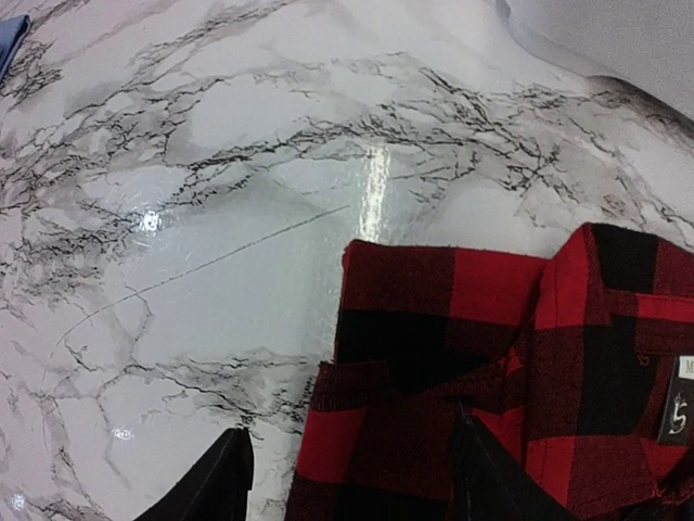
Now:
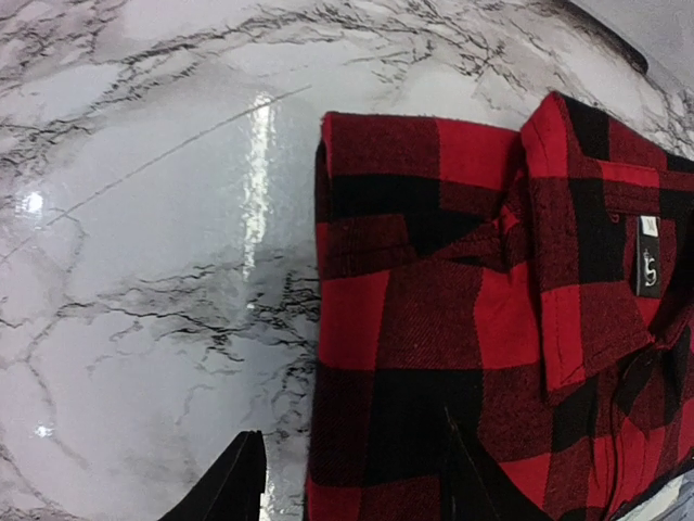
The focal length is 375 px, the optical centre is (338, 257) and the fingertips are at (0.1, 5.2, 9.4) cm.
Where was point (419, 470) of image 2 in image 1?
out of view
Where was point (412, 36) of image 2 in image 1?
[457, 148]
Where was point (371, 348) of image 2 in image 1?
[341, 467]
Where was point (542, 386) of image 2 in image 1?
out of view
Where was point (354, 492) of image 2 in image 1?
out of view
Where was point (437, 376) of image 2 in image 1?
[401, 499]
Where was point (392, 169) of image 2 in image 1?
[399, 307]
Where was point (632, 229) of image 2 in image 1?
[665, 372]
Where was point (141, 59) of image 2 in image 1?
[203, 166]
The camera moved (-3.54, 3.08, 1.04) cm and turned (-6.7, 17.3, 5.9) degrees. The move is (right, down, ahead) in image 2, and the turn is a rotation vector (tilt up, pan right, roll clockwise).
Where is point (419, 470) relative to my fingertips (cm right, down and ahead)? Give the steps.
Match in image 1: out of view, so can't triangulate
Depth by eye ~ 10.2 cm
Right of the camera ~ 2.5 cm
Down from the camera ~ 6.6 cm
Offset = (right, down, depth) - fingertips = (2.5, 6.6, 10.2) - (0.1, 5.2, 9.4) = (2.4, 1.4, 0.8) cm
Is that point where the fingertips would close? maybe
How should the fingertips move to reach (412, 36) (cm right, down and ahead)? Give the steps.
Match in image 1: (457, 148)
Lens distortion: large, but it has little effect on this depth
With the camera's turn undone = (457, 148) rotated by (6.7, -17.3, -5.9) degrees = (329, 98)
Parallax in x = 329 - 412 = -83 px
Pixels from centre = 329 - 338 = -9 px
Depth = (focal length * move right - pixels from centre * move ahead) / parallax = (375 * (-3.54) - (-9) * 1.04) / (-83) = (-1327.5 - (-9.36)) / (-83) = -1318.14 / (-83) = 15.9 cm
Right of the camera ~ 3.6 cm
Down from the camera ~ -10.8 cm
Offset = (right, down, depth) - fingertips = (3.6, -10.8, 15.9) - (0.1, 5.2, 9.4) = (3.5, -16.0, 6.5) cm
Is that point where the fingertips would close? no
